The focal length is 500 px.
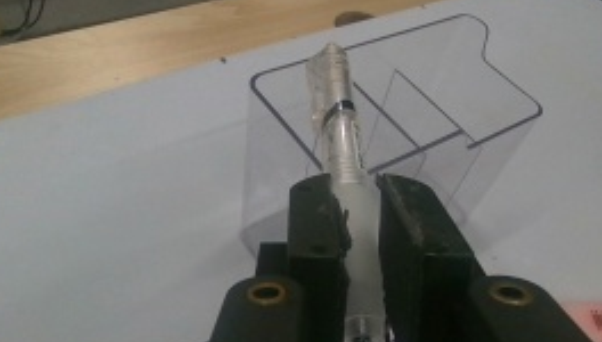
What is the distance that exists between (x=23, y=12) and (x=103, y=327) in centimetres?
153.9

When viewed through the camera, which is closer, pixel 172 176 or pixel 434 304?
pixel 434 304

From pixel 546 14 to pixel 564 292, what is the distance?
316 mm

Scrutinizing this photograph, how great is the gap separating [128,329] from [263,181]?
0.093 metres

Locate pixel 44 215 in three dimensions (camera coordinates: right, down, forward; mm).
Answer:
(-134, 23, 258)

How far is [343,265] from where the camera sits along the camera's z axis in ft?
0.276

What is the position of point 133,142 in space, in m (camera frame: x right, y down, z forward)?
(-0.101, -0.017, 0.301)

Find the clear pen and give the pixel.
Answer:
(350,181)

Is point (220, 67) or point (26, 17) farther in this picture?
point (26, 17)

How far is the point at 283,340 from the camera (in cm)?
6.3

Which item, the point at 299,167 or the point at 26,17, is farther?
the point at 26,17

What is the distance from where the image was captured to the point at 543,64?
16.64 inches

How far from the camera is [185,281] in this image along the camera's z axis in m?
0.243

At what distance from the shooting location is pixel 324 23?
453mm

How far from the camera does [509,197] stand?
312mm

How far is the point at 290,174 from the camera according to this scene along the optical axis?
18.9cm

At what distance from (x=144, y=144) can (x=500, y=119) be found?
0.658ft

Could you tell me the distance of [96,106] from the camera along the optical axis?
1.041 feet
